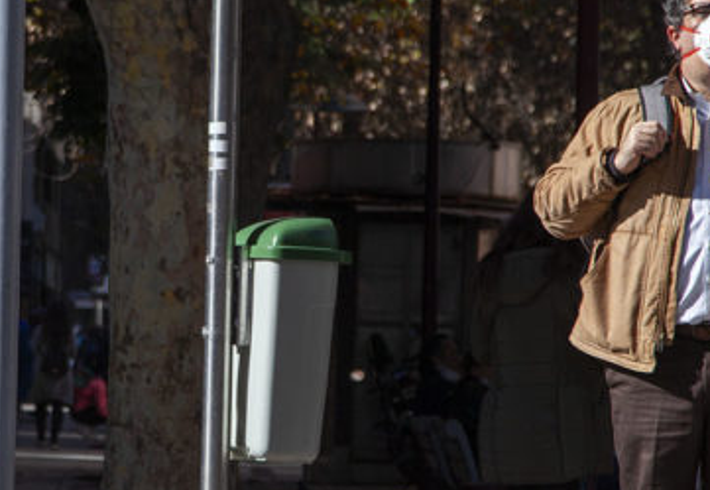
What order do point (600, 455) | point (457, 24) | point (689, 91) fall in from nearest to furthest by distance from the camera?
point (689, 91) → point (600, 455) → point (457, 24)

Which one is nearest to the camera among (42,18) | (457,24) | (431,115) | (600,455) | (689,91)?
(689,91)

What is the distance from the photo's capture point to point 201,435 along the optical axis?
63.8 feet

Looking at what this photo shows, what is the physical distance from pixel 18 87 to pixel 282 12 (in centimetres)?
1057

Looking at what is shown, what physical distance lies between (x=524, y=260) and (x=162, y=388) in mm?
1467

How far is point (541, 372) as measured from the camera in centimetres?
1938

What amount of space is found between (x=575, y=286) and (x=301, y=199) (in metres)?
28.8

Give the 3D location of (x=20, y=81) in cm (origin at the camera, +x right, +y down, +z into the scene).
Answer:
(-93, -46, 1442)

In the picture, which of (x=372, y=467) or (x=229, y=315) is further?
(x=372, y=467)

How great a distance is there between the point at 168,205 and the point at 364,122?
57.6m

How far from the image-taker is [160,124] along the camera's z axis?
1927 cm

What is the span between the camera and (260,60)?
78.0ft

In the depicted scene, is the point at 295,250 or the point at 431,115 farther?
the point at 431,115

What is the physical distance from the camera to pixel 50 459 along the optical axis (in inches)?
2241

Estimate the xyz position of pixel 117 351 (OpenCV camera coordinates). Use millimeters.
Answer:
(-905, 404, 19622)

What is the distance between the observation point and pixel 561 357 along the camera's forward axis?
1933 centimetres

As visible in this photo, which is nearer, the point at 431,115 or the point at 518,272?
the point at 518,272

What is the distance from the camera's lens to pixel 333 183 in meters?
48.9

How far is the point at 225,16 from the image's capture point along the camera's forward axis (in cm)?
1698

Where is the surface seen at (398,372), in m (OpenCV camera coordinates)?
(0.39, 1.15, 46.51)

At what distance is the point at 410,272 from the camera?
160 ft

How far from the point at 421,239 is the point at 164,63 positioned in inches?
1172

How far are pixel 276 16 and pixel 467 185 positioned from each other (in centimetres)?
2424
